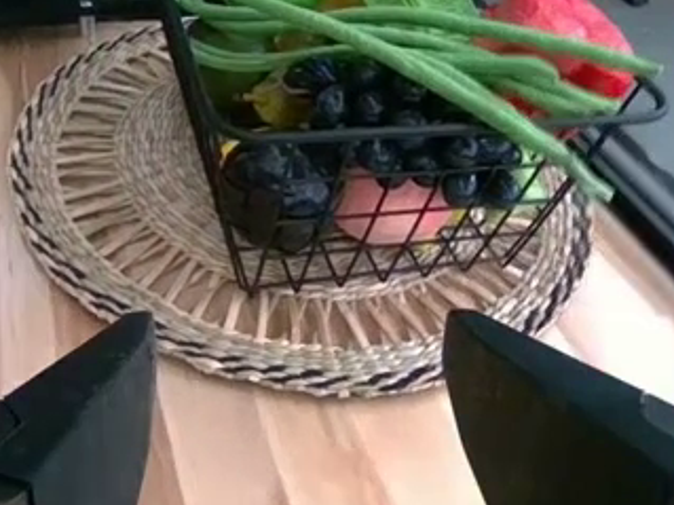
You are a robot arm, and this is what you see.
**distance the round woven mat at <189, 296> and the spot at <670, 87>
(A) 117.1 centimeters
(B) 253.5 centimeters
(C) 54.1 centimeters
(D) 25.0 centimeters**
B

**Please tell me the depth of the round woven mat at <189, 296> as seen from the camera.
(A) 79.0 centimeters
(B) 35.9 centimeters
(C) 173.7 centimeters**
B

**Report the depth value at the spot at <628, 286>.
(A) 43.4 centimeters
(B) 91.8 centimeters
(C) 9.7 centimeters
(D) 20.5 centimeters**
A

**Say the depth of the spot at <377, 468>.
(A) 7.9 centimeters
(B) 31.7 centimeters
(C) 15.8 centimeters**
B

